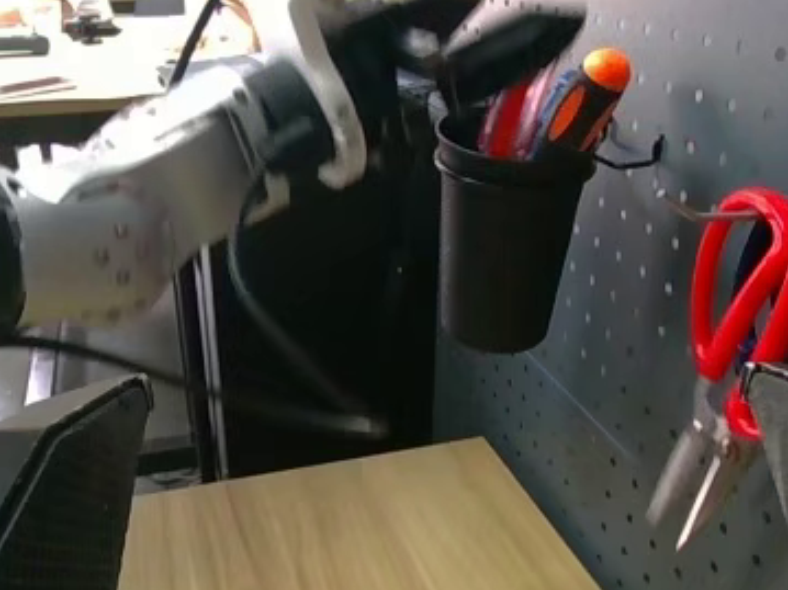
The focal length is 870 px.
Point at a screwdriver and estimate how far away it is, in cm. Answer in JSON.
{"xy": [587, 101], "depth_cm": 37.2}
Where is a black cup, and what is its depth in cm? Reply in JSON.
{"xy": [508, 207], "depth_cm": 41.1}
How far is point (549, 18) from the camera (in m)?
0.341
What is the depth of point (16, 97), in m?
1.243
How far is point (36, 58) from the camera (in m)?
1.583
